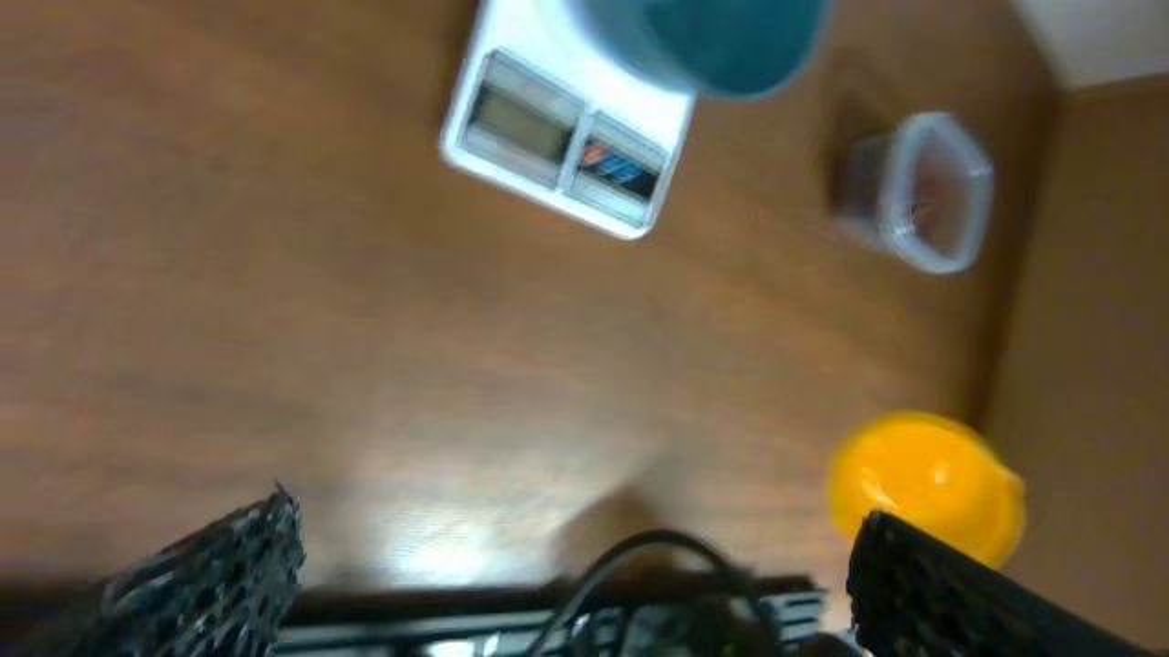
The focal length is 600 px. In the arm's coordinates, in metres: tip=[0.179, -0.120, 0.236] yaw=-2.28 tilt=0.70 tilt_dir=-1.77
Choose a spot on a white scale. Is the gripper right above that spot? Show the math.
White scale: pixel (567, 130)
Spot straight below the gripper: (286, 338)
Gap right in the image ≈ 0.154 m
Gap up in the image ≈ 0.116 m
Image right, in the arm's axes = (cos(yaw), sin(yaw)) = (cos(-2.28), sin(-2.28)) = (-0.651, -0.759)
Image up, in the arm's axes = (-sin(yaw), cos(yaw)) = (0.759, -0.651)
Move = gap right × image right + gap up × image up = 0.154 × (-0.651, -0.759) + 0.116 × (0.759, -0.651) = (-0.012, -0.192) m
New position = tip + move = (0.179, -0.120) + (-0.012, -0.192) = (0.167, -0.312) m
Distance to move = √((-0.012)² + (-0.192)²) = 0.192 m
Lined up (within 0.02 m)? 0.192 ≥ 0.02, so no
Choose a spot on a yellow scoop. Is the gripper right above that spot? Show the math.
Yellow scoop: pixel (919, 471)
Spot straight below the gripper: (286, 338)
Gap right in the image ≈ 0.197 m
Gap up in the image ≈ -0.044 m
Image right, in the arm's axes = (cos(yaw), sin(yaw)) = (cos(-2.28), sin(-2.28)) = (-0.651, -0.759)
Image up, in the arm's axes = (-sin(yaw), cos(yaw)) = (0.759, -0.651)
Move = gap right × image right + gap up × image up = 0.197 × (-0.651, -0.759) + (-0.044) × (0.759, -0.651) = (-0.162, -0.121) m
New position = tip + move = (0.179, -0.120) + (-0.162, -0.121) = (0.017, -0.241) m
Distance to move = √((-0.162)² + (-0.121)²) = 0.202 m
Lined up (within 0.02 m)? 0.202 ≥ 0.02, so no
